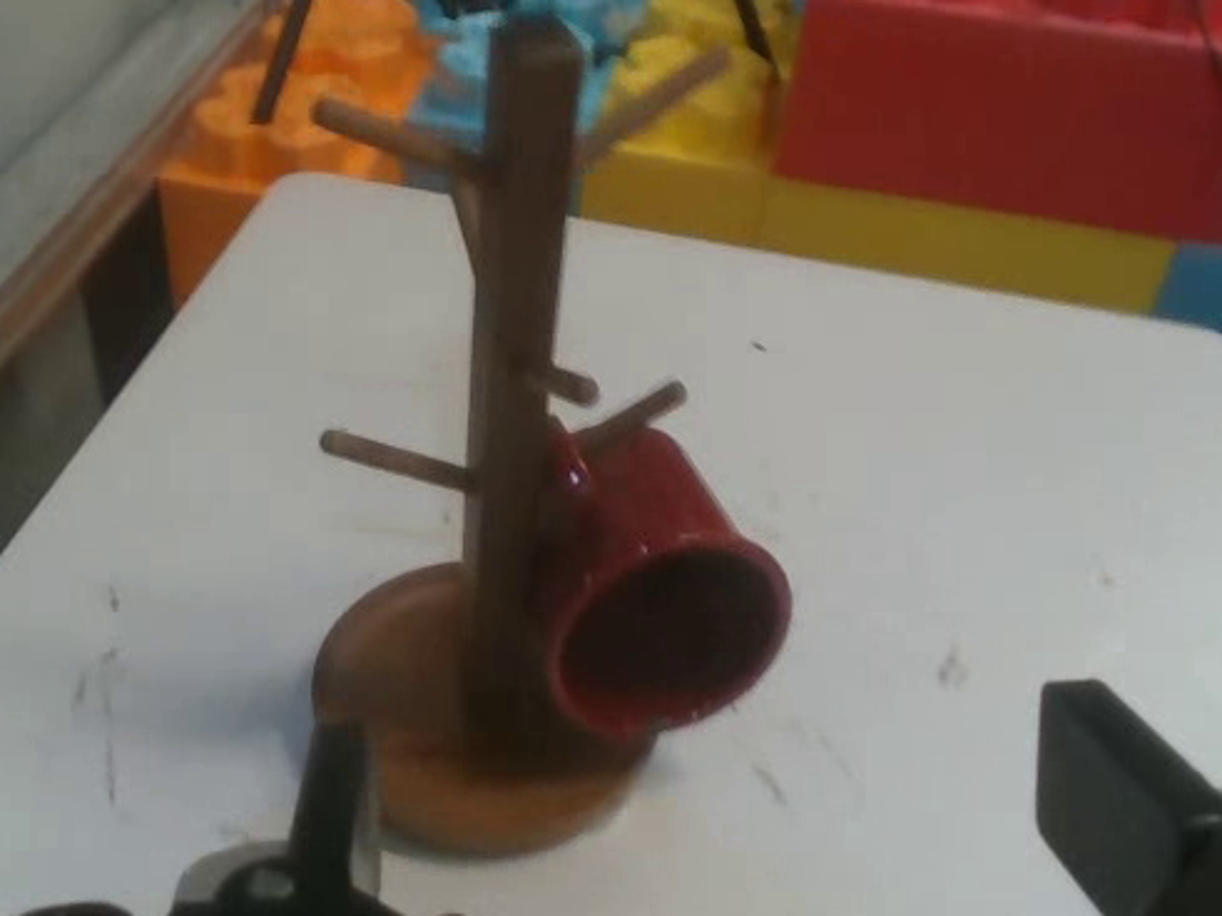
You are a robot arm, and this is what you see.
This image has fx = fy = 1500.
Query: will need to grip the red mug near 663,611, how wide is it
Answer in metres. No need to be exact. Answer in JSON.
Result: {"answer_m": 0.10}
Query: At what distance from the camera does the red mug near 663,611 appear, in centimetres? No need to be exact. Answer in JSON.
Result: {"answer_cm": 65}
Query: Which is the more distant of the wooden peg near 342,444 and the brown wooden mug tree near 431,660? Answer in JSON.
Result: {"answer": "brown wooden mug tree"}
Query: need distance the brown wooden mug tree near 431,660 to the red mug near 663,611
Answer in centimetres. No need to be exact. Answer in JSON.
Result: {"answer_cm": 10}
